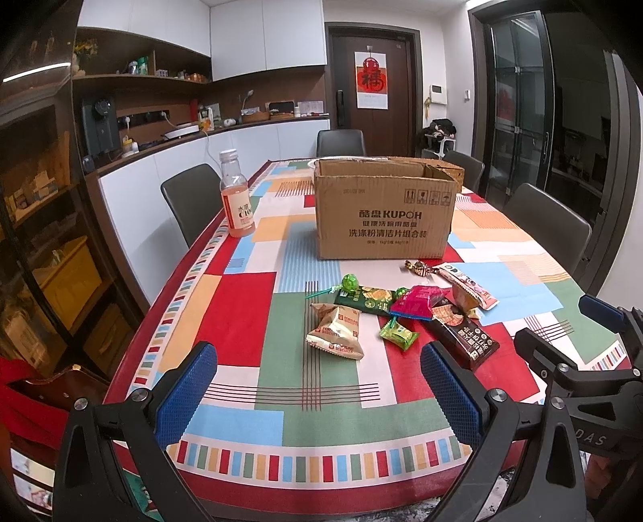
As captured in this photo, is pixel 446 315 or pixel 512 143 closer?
pixel 446 315

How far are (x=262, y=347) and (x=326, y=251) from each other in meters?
0.201

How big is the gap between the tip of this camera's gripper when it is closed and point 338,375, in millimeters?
149

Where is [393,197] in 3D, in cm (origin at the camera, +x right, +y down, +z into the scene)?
(11.4, -11.6, 35.4)

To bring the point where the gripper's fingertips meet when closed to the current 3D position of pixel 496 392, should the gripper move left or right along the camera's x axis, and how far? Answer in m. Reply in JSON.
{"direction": "right", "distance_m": 0.062}

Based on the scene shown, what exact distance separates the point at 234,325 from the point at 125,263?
0.870 metres

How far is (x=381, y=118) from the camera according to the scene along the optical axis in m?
2.216

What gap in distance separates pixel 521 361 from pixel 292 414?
29.4 cm

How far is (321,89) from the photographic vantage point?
1.887m

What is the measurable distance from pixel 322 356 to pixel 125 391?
0.266 meters

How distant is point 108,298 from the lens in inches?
33.46

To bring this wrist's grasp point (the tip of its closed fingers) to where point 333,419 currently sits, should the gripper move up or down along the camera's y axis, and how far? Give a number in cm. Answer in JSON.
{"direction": "down", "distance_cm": 10.9}

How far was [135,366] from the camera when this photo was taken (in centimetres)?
25.4

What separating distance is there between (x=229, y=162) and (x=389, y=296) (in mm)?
403

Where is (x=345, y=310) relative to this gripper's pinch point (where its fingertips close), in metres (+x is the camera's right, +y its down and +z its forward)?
(0.032, 0.008, 0.155)

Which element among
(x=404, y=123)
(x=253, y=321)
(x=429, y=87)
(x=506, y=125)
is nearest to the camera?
(x=253, y=321)

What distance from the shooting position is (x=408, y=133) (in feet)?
7.513

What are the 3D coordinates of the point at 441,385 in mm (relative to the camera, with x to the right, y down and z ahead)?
(50, 46, 85)

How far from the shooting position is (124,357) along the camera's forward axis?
0.265 metres

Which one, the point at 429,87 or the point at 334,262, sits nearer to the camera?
the point at 334,262

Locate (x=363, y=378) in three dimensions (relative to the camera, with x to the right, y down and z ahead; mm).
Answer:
(49, 115, 249)

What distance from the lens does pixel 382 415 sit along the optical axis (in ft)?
0.694

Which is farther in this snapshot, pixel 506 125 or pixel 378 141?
pixel 378 141

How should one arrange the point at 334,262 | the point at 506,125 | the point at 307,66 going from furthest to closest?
the point at 307,66
the point at 506,125
the point at 334,262

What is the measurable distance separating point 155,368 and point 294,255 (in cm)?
30.6

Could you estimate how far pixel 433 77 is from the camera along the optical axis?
1734 millimetres

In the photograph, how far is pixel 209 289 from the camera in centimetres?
38.6
